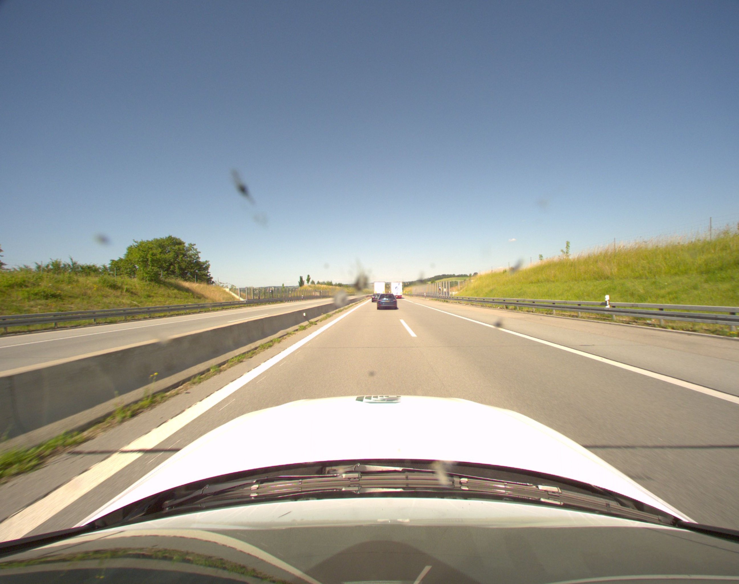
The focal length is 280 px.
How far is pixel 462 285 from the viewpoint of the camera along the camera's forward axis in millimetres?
47669

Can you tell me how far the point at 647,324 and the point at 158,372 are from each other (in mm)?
15461

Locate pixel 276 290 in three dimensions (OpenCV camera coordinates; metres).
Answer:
(-18.01, 0.03, 50.67)

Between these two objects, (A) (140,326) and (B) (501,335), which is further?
(A) (140,326)

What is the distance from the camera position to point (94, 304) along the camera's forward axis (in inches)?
767

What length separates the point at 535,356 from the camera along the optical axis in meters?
6.27

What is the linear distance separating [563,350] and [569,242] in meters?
28.0

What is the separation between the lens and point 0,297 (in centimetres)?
1552

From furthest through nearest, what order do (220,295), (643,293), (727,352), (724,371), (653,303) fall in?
1. (220,295)
2. (643,293)
3. (653,303)
4. (727,352)
5. (724,371)

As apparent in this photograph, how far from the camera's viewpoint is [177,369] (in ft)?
15.9

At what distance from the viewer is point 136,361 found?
4.13 metres

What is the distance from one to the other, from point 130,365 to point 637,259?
22.8 meters

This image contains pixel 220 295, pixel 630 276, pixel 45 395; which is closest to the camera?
pixel 45 395

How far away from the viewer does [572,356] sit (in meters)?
6.28

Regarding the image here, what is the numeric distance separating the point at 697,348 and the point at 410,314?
43.0 ft

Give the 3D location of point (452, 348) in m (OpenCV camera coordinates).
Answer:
(2.05, 1.50, 7.29)

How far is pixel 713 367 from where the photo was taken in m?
5.25

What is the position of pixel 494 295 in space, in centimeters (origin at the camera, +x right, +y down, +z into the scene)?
(1246, 51, 2865)

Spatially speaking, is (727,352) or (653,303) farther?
(653,303)

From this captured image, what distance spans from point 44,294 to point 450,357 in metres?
25.1

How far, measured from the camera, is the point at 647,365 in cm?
543

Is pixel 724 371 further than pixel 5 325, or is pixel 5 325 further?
pixel 5 325

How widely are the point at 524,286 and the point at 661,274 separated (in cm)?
1164
